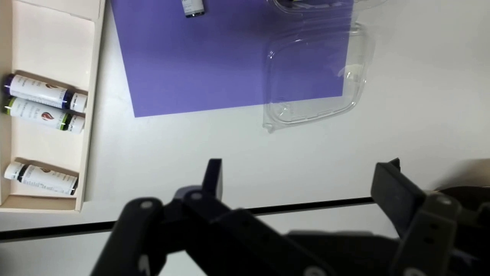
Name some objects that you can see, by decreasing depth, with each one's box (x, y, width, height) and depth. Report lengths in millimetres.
1. clear plastic container: [263, 0, 121, 133], 434 mm
2. purple paper sheet: [112, 0, 236, 117], 368 mm
3. small white labeled bottle: [4, 162, 74, 33], 351 mm
4. small white labeled bottle: [3, 96, 82, 37], 328 mm
5. white wooden tray: [0, 0, 105, 212], 318 mm
6. small white labeled bottle: [2, 74, 85, 39], 308 mm

